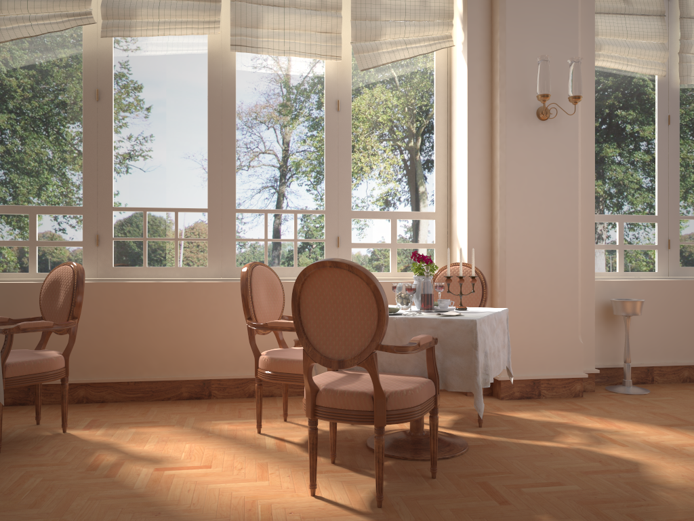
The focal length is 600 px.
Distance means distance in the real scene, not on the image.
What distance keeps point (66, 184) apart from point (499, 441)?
10.6ft

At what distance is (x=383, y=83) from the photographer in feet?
14.6

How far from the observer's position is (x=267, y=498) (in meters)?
2.33

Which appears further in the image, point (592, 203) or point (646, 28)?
point (646, 28)

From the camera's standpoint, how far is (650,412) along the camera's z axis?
3.73 metres

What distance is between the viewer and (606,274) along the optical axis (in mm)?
4736

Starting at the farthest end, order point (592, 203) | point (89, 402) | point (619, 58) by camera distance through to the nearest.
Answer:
point (619, 58), point (592, 203), point (89, 402)

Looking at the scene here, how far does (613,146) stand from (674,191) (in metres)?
0.63

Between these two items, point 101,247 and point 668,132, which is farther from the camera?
point 668,132

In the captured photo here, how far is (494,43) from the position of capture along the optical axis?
4174 millimetres

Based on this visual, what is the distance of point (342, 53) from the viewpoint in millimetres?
4397

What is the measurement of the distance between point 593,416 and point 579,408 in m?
0.23

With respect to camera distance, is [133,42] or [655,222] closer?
[133,42]

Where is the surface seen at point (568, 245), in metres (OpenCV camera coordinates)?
(1.53, -0.15, 4.14)

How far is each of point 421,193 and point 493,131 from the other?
27.1 inches

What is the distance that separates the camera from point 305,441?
3.09 m

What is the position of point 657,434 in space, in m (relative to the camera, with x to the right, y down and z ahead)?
(1.67, 0.90, 3.23)

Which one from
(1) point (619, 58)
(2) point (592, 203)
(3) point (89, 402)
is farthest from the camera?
(1) point (619, 58)

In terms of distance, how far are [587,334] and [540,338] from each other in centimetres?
46

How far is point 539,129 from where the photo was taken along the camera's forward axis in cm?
411

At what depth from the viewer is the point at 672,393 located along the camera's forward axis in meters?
4.28

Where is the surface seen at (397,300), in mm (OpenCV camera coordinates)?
(252, 165, 2999)

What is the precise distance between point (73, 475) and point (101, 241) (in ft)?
6.36
